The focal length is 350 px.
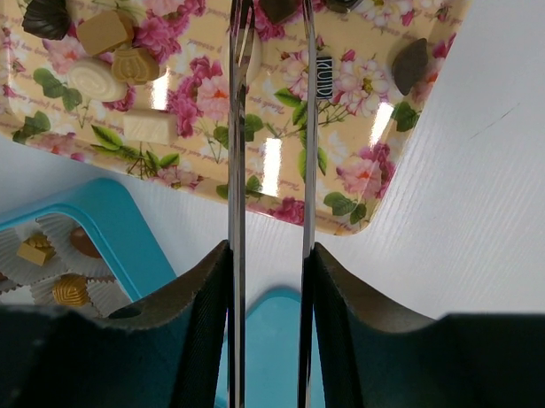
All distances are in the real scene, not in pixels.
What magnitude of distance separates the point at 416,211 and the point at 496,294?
0.109 metres

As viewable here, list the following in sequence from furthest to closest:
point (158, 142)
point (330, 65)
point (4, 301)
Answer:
point (4, 301), point (158, 142), point (330, 65)

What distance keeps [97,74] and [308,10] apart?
5.62 inches

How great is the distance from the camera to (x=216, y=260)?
0.377 ft

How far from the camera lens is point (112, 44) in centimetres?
21.7

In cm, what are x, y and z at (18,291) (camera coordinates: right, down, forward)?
(-22.6, 7.8, 30.7)

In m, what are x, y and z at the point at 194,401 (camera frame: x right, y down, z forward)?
(-0.018, 0.044, 0.077)

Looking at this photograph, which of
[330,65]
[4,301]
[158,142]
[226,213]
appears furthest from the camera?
[4,301]

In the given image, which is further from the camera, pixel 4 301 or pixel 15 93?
pixel 4 301

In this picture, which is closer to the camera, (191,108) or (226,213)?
(191,108)

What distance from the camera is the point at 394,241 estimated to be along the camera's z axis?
10.88 inches

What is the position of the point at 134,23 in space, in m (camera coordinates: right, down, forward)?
(-0.090, -0.117, 0.225)

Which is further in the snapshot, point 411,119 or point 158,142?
point 158,142

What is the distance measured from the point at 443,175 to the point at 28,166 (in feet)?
1.064

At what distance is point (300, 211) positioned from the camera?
0.875 feet

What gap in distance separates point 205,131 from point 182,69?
1.73 inches

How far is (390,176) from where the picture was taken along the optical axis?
0.779 ft

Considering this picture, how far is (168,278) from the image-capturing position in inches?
11.84

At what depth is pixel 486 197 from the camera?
0.254 metres

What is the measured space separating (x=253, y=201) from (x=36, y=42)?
185 millimetres

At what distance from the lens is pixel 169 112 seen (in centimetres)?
24.8

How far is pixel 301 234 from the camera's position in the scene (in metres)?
0.282

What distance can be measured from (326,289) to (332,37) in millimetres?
182
